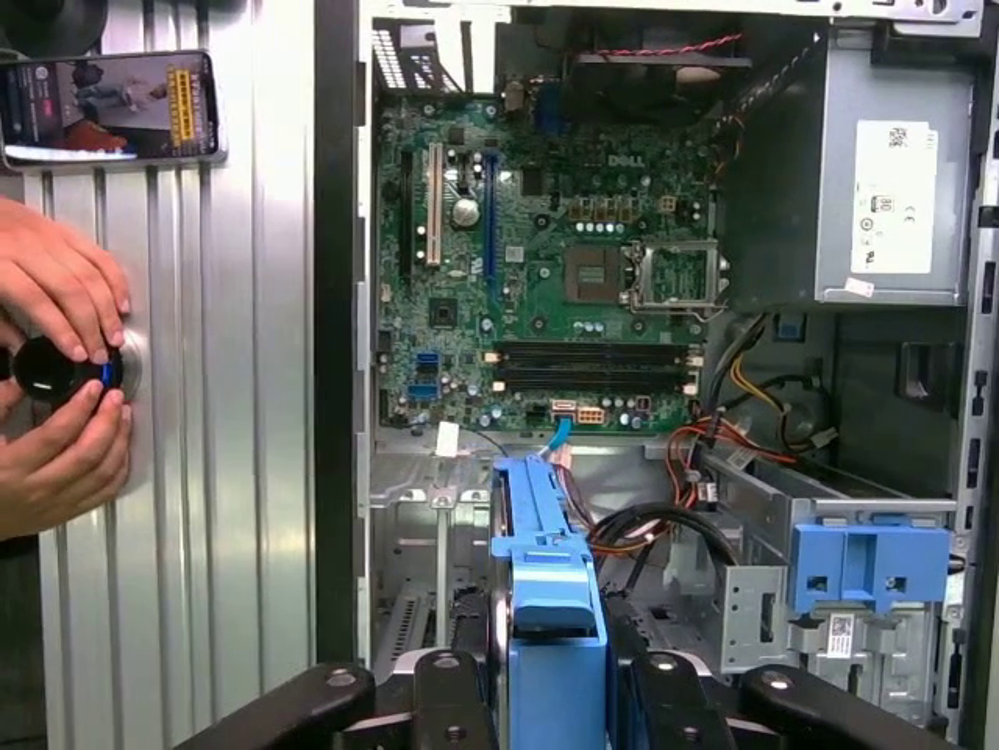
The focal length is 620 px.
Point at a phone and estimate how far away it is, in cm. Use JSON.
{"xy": [105, 110], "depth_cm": 45.1}
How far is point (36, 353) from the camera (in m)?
0.426
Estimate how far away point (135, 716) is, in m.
0.500
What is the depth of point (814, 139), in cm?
32.5
